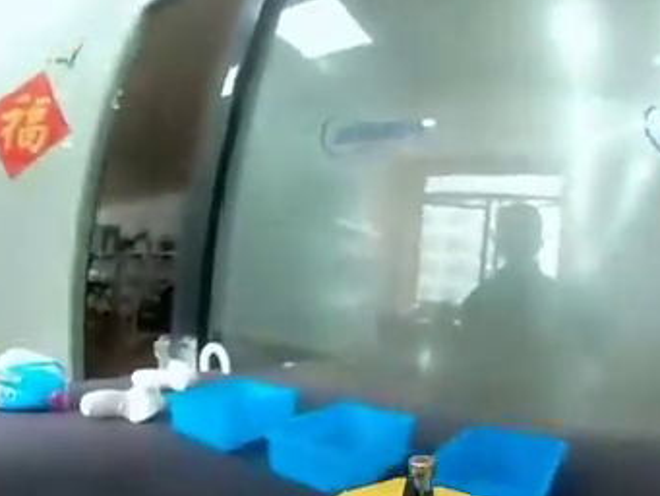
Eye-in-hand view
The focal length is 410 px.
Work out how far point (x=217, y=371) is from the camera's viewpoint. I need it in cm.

90.4 centimetres

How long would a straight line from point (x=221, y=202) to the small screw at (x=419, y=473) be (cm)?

98.1 centimetres

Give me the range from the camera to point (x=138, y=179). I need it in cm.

145.3 centimetres

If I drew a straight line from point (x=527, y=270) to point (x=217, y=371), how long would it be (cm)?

70.1 centimetres

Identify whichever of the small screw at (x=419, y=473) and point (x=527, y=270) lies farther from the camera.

point (x=527, y=270)

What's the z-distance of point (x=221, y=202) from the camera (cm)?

102.0 centimetres

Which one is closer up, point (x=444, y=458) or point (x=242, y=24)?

point (x=444, y=458)

